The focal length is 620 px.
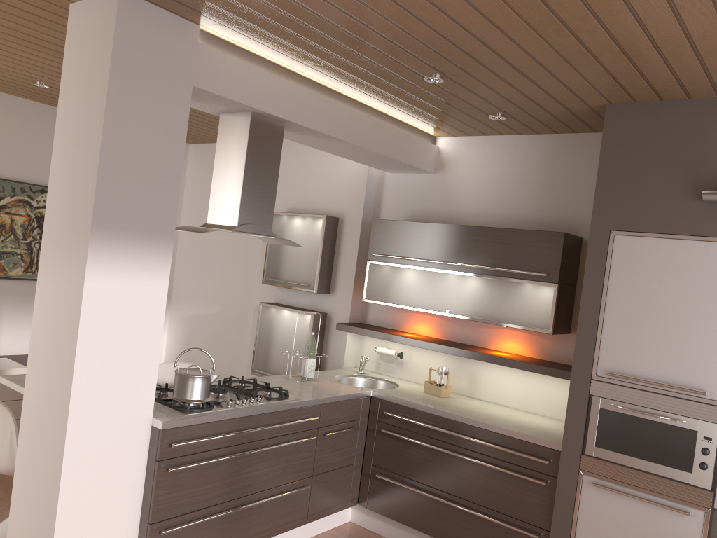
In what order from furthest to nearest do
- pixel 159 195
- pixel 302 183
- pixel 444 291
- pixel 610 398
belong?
1. pixel 302 183
2. pixel 444 291
3. pixel 610 398
4. pixel 159 195

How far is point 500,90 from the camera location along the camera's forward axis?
321 cm

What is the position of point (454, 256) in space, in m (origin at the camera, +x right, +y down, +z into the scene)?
(0.62, -0.08, 4.02)

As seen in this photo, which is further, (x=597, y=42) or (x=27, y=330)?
(x=27, y=330)

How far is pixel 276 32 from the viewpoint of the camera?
2.78 m

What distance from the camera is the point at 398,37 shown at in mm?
2647

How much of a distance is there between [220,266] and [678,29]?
450 centimetres

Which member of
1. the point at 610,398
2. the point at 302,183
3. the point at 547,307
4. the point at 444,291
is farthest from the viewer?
the point at 302,183

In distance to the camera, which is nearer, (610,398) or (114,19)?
(114,19)

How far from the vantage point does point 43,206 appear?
5.22m

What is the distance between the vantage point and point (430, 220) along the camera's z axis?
4515 mm

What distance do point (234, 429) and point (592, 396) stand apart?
6.00ft

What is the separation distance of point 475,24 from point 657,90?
1.08 metres

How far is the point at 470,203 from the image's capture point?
4.33 meters

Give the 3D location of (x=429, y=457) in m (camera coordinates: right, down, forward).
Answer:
(0.43, 1.14, 3.75)

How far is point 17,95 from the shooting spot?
16.2 ft

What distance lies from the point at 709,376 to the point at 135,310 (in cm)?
261

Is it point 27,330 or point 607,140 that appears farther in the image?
point 27,330

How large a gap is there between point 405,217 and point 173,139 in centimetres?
223

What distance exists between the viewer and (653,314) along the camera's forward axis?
3019 mm

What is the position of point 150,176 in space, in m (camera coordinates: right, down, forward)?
(-0.90, -0.40, 2.70)

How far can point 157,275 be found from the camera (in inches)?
109

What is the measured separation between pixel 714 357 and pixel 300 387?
226cm
